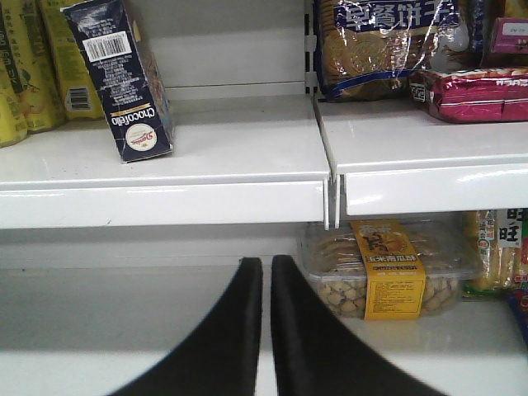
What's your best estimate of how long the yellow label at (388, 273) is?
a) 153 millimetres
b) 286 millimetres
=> a) 153 millimetres
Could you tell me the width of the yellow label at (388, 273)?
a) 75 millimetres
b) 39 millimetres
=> a) 75 millimetres
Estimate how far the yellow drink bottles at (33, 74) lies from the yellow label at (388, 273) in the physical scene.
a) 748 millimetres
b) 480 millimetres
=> b) 480 millimetres
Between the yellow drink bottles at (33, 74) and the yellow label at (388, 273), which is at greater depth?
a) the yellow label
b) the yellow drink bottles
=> a) the yellow label
